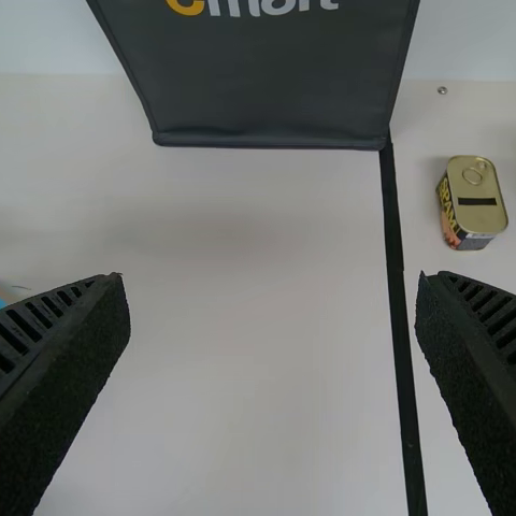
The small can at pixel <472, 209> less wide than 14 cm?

yes

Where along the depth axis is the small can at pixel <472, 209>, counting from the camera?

roughly 45.6 cm

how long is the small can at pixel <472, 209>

roughly 11.0 cm

